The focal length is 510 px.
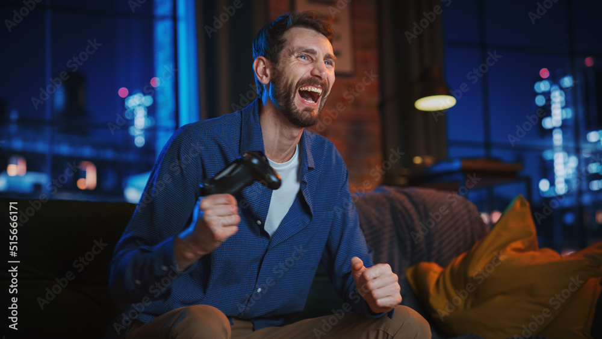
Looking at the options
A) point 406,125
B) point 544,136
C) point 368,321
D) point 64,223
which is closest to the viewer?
point 368,321

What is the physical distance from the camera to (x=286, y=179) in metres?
1.45

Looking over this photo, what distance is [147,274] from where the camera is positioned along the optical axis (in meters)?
1.09

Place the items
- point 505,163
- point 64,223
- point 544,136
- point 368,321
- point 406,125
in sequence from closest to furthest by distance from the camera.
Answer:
point 368,321, point 64,223, point 505,163, point 406,125, point 544,136

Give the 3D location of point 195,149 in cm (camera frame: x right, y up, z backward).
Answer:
(-27, 5, -132)

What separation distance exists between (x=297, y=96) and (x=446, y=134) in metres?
3.23

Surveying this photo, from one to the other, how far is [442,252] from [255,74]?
1.08 metres

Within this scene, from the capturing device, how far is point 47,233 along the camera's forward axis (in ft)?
4.98

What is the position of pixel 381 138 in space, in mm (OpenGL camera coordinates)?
(698, 265, -4387)

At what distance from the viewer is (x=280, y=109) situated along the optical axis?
143cm

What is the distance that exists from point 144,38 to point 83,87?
2.16 feet

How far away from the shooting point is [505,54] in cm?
558

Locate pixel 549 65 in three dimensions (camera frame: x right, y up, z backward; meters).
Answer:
(2.86, 1.20, -5.86)

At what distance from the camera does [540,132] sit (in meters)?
5.81

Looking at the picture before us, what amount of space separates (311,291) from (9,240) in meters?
0.99

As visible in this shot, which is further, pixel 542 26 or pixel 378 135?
pixel 542 26

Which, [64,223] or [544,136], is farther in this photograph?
[544,136]

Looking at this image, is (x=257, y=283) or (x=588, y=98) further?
(x=588, y=98)

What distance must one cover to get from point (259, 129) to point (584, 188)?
18.3 ft

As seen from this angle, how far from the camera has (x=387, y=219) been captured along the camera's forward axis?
2051 millimetres

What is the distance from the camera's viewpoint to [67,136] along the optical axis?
406cm

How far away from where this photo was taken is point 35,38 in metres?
4.04

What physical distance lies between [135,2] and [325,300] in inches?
136
